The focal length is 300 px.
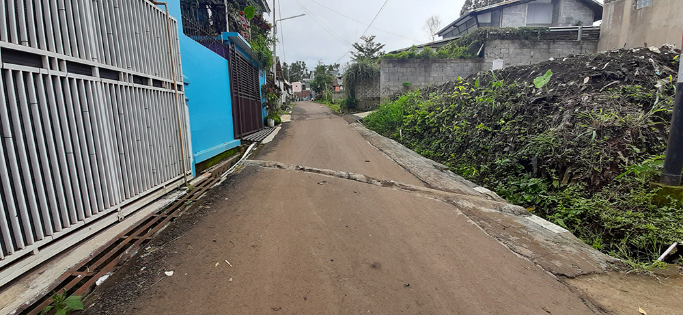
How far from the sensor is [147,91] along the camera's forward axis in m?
3.77

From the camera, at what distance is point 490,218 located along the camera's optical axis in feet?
12.3

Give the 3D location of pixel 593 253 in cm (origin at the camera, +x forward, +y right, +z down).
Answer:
(289, 246, 94)

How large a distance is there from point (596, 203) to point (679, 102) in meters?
1.37

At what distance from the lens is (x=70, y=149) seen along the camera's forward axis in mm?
2562

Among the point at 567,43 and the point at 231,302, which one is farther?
the point at 567,43

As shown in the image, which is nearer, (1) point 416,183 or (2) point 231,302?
(2) point 231,302

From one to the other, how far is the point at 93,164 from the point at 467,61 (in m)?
13.9

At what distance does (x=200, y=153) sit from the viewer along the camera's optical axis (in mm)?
5574

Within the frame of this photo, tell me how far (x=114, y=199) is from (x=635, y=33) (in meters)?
15.1

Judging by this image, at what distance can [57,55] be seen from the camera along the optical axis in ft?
8.00

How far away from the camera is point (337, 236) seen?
10.3 feet

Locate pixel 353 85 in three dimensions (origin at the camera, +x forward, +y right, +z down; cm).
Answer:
(1738, 70, -425)

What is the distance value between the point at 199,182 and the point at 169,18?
2.54 metres

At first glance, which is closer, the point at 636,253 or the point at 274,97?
the point at 636,253

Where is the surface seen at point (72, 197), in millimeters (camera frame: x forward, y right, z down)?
(2564, -2329, 349)

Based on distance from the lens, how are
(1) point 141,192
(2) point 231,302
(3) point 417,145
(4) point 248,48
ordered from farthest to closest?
(4) point 248,48 → (3) point 417,145 → (1) point 141,192 → (2) point 231,302

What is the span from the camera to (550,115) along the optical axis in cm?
500

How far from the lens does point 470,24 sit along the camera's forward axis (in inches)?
728

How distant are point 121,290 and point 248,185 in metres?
2.82

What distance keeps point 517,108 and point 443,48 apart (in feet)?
35.2

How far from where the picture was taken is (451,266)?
104 inches

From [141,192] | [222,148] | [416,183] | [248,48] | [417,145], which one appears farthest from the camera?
[248,48]
